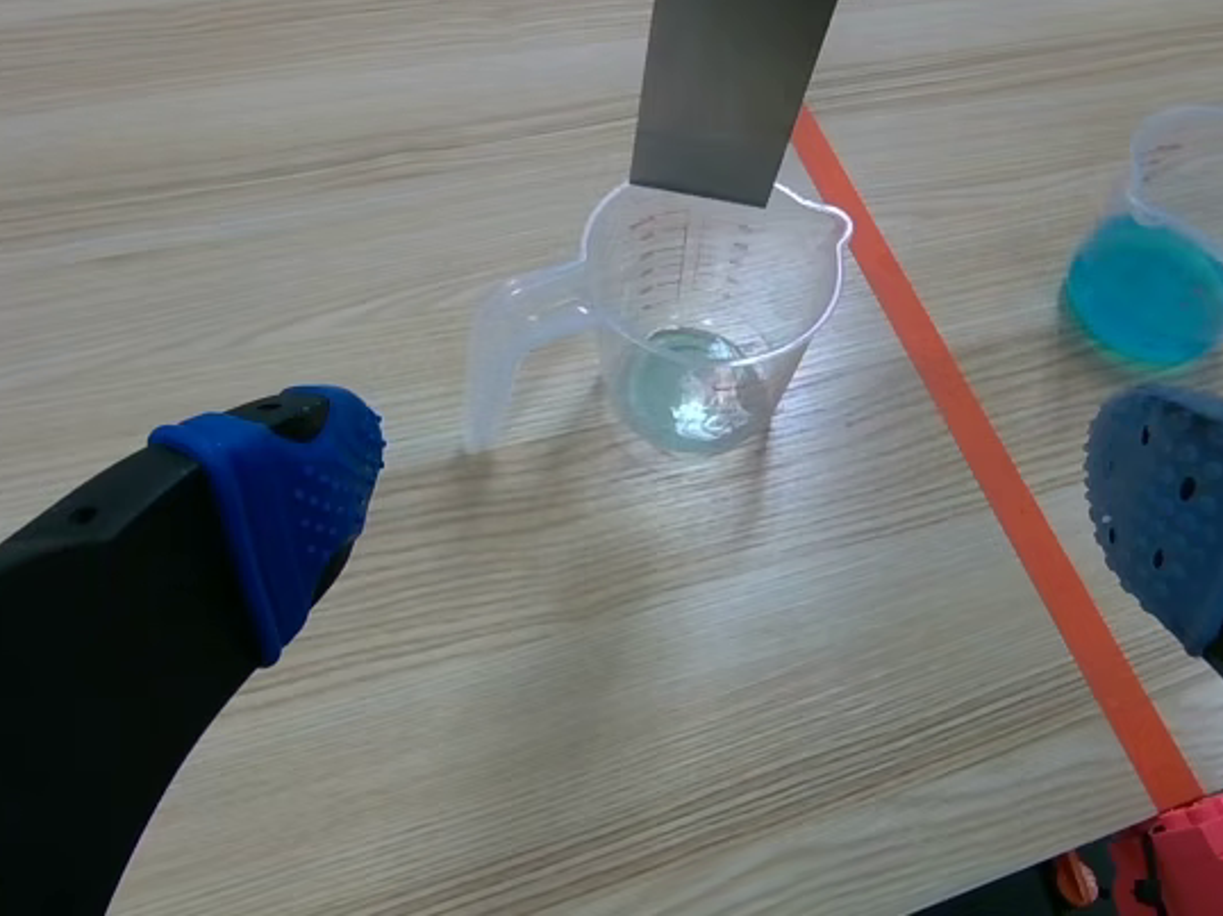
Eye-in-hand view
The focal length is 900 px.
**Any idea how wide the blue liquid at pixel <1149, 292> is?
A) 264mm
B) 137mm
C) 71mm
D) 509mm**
C

